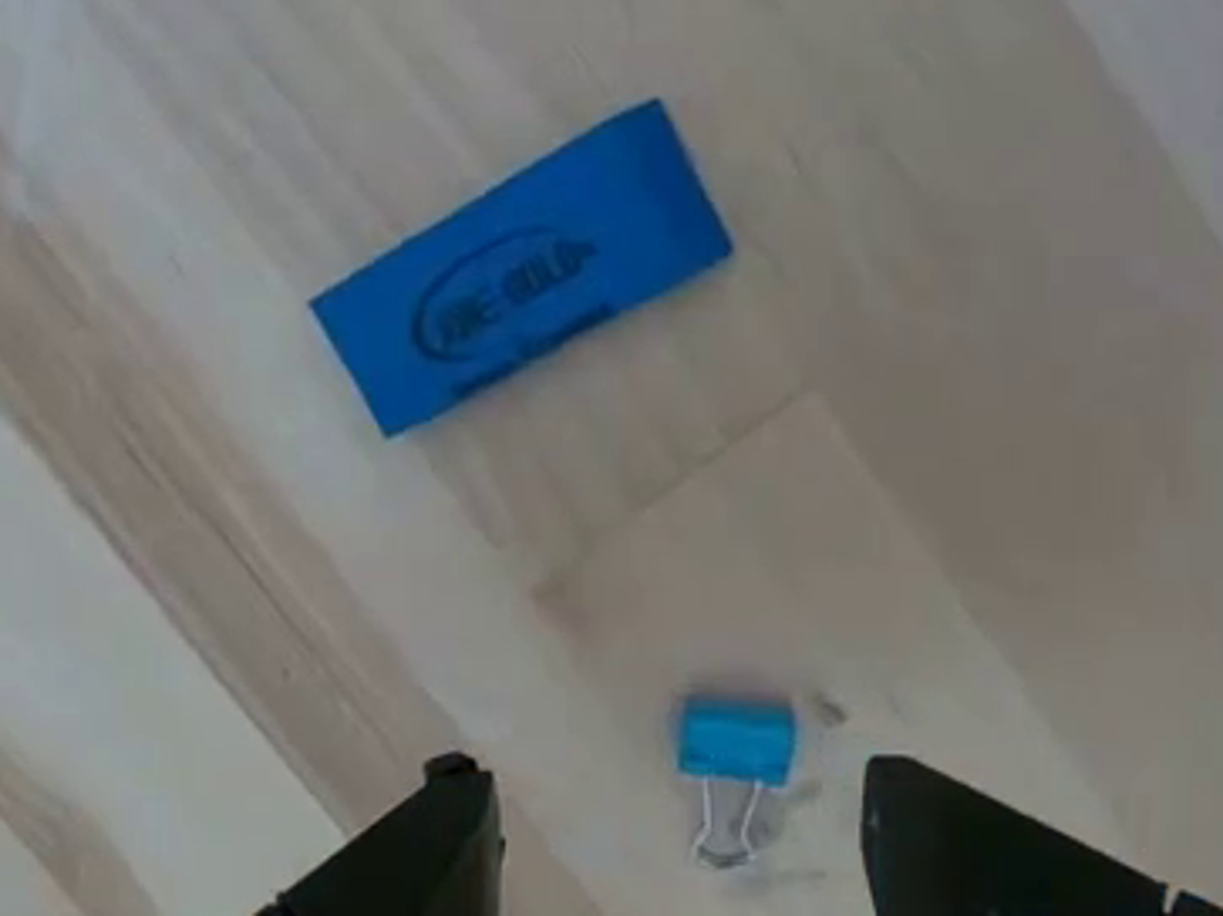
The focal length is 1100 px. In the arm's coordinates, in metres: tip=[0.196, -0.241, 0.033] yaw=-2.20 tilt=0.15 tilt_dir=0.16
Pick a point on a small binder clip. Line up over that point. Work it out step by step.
Small binder clip: at (736, 745)
Where the gripper would land: (682, 673)
Gap right in the picture ≈ 0.008 m
Gap up in the picture ≈ -0.009 m
Picture right, in the arm's axes = (cos(yaw), sin(yaw)) = (cos(-2.20), sin(-2.20)) = (-0.589, -0.808)
Picture up, in the arm's axes = (-sin(yaw), cos(yaw)) = (0.808, -0.589)
Move = gap right · picture right + gap up · picture up = 0.008 · (-0.589, -0.808) + (-0.009) · (0.808, -0.589) = (-0.012, -0.001) m
Goal = tip + move = (0.196, -0.241) + (-0.012, -0.001) = (0.184, -0.242) m
Distance to move = √((-0.012)² + (-0.001)²) = 0.012 m
Already lined up (within 0.02 m)? 0.012 < 0.02, so yes
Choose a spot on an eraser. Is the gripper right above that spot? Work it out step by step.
Eraser: at (520, 264)
Where the gripper would land: (682, 673)
Gap right in the picture ≈ -0.020 m
Gap up in the picture ≈ 0.053 m
Picture right, in the arm's axes = (cos(yaw), sin(yaw)) = (cos(-2.20), sin(-2.20)) = (-0.589, -0.808)
Picture up, in the arm's axes = (-sin(yaw), cos(yaw)) = (0.808, -0.589)
Move = gap right · picture right + gap up · picture up = -0.020 · (-0.589, -0.808) + 0.053 · (0.808, -0.589) = (0.055, -0.015) m
Goal = tip + move = (0.196, -0.241) + (0.055, -0.015) = (0.251, -0.256) m
Distance to move = √(0.055² + (-0.015)²) = 0.057 m
Lined up (within 0.02 m)? 0.057 ≥ 0.02, so no
